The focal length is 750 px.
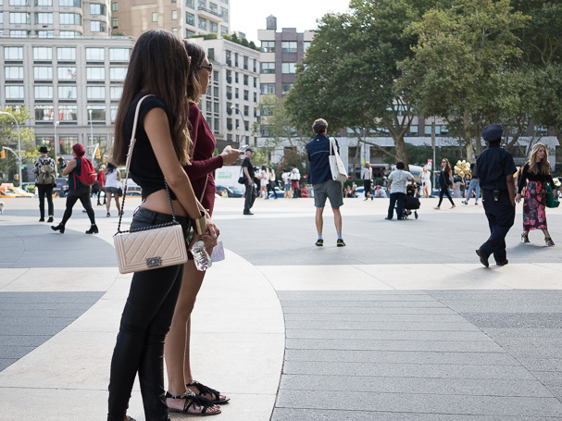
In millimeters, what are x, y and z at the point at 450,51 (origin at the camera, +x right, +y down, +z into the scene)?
(8467, -7957, 37667)

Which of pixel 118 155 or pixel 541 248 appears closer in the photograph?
pixel 118 155

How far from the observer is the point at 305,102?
47.9 meters

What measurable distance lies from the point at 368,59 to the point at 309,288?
4052 centimetres

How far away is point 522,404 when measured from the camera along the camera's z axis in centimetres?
373

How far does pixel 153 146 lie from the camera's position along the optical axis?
10.1 ft

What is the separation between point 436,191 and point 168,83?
151 feet

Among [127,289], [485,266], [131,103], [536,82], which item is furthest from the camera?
[536,82]

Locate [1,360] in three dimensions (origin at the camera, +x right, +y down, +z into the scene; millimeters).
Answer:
(-1732, 929, 4679)

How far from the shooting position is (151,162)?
3.21m

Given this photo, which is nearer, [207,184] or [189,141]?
[189,141]

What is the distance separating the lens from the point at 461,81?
37.6 meters

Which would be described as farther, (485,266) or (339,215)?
(339,215)

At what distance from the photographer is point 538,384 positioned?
4.09 m

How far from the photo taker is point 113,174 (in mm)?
19549

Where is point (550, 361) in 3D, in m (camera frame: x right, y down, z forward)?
(1.65, 0.93, 4.58)

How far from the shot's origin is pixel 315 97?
47.8 meters

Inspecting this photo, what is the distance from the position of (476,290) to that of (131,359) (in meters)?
4.85

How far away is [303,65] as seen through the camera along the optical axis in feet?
162

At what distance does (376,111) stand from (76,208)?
84.7ft

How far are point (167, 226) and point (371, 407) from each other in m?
1.40

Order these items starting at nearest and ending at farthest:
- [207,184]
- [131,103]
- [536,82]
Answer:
[131,103]
[207,184]
[536,82]

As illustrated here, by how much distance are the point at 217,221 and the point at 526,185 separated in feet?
27.5
